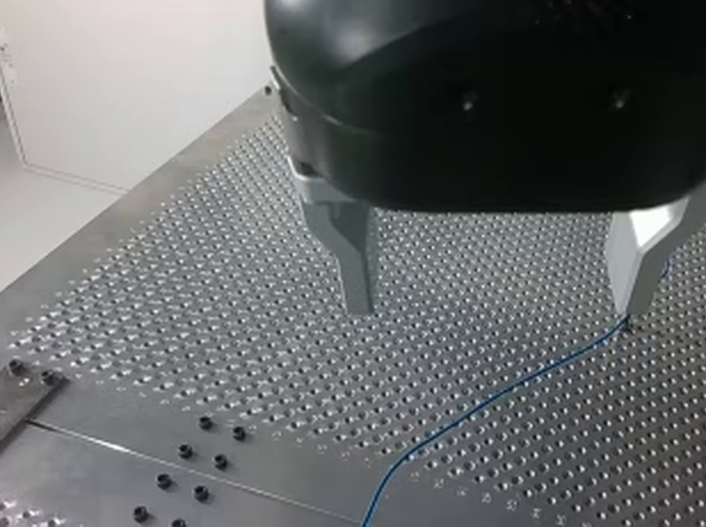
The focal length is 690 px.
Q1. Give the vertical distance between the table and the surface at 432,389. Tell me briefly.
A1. It's 0.000m up.

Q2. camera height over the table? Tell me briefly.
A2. It's 0.467m up.

